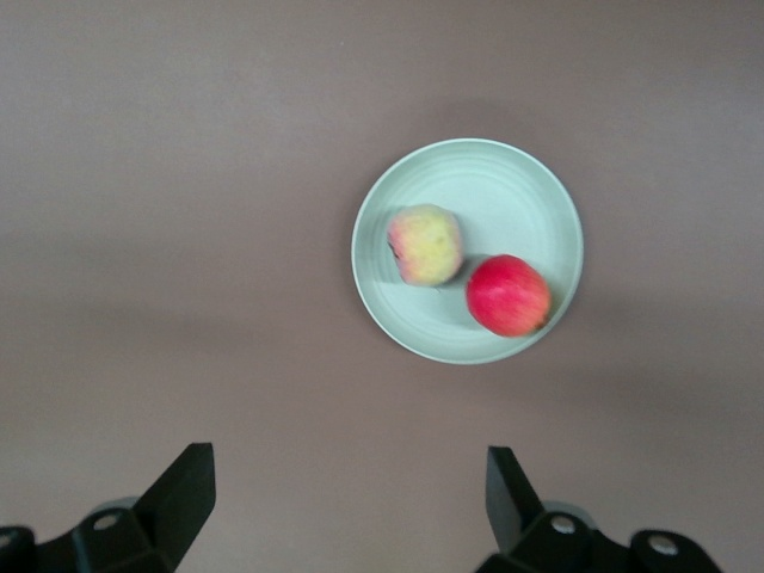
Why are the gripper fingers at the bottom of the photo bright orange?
The gripper fingers aren't orange; they are black.
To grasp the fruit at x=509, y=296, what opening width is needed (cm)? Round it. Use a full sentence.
The physical width of the fruit at x=509, y=296 comes out to 8 centimeters.
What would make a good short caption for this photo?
Two fruits on a round plate
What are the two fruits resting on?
A pale green plate
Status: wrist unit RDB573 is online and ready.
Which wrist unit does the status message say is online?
RDB573
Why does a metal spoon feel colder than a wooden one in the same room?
Metal conducts heat away from your hand faster than wood does.
